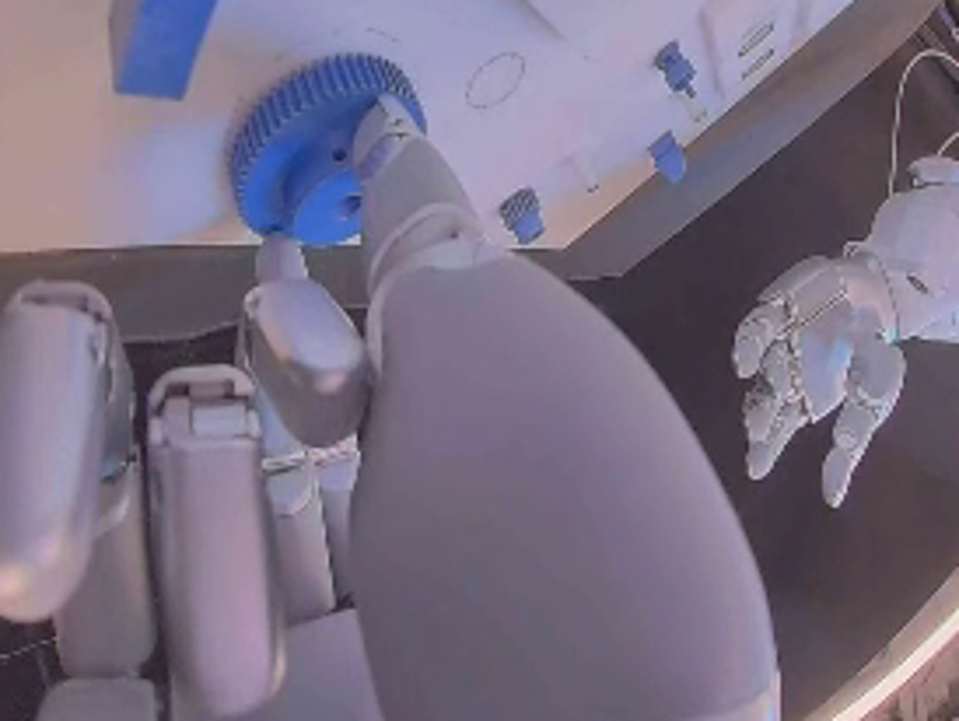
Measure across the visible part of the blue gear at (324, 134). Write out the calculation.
Real size ≈ 5.2 cm
Opposite edges: (264, 233), (372, 57)
Size in pixels = √((372 - 264)² + (233 - 57)²) = 206 px
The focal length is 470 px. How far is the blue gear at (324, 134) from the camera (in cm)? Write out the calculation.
Distance from the camera = focal length × real size / size in pixels = 470 × 5.2 / 206 = 11.9 cm
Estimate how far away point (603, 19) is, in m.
0.129
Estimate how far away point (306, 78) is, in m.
0.111
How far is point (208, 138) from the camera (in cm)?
11.4
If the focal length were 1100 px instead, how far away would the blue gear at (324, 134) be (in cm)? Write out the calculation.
Distance from the camera = focal length × real size / size in pixels = 1100 × 5.2 / 206 = 27.8 cm
